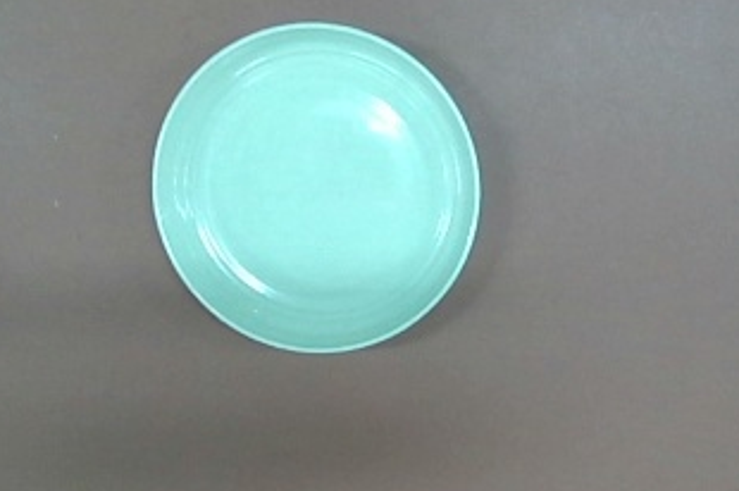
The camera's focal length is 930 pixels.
(1) how wide would u say the mint green plate at 315,165 is
(in mm) Leave out the unit.
Solution: 197
(2) If I'm looking through this camera, how far away is the mint green plate at 315,165 in mm? Leave out the unit.
Solution: 577
